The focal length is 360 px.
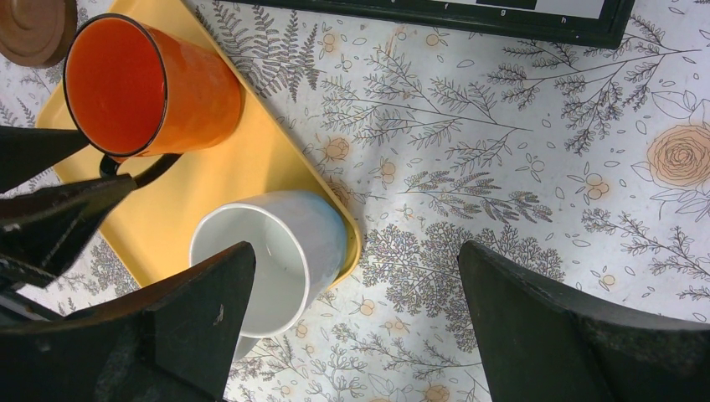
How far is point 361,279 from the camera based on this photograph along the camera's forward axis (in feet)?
0.996

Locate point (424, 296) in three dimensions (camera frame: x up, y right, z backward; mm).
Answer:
(-73, 53, -291)

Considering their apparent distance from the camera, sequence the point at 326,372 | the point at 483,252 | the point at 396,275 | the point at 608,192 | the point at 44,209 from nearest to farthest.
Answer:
the point at 483,252
the point at 44,209
the point at 608,192
the point at 396,275
the point at 326,372

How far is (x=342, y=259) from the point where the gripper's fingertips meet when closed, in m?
0.131

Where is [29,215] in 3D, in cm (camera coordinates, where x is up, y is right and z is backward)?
(-0.6, -17.6, -19.2)

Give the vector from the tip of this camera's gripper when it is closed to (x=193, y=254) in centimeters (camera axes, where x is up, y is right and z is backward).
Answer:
(-1.4, -10.7, -8.6)

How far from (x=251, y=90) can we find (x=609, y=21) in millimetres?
247

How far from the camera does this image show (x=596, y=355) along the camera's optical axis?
6.5cm

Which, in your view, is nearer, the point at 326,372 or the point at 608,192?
the point at 608,192

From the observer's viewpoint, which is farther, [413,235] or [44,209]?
[413,235]

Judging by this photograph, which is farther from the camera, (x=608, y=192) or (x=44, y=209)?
(x=608, y=192)

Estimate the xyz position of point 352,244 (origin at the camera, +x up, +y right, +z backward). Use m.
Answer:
(-0.031, -0.005, -0.293)

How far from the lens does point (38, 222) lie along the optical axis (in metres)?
0.210

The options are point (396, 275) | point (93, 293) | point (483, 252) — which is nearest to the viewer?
point (483, 252)

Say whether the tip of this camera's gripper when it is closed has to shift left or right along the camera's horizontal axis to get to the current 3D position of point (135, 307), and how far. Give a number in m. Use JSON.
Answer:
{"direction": "left", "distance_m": 0.048}

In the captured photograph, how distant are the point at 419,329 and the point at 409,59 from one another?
0.693 feet

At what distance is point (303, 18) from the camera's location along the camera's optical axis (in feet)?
0.915

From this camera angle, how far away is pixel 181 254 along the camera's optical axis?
13.73 inches

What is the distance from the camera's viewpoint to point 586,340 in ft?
0.222

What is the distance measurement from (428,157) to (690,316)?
0.677 ft

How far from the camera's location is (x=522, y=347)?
0.093m

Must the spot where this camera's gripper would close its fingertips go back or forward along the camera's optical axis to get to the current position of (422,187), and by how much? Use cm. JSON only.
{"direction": "forward", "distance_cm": 12.7}

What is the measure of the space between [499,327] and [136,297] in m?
0.100

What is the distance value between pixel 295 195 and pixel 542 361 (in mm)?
204

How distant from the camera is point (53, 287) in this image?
16.23 inches

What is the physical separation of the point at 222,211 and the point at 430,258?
15.8 centimetres

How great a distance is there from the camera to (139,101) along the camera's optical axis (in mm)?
267
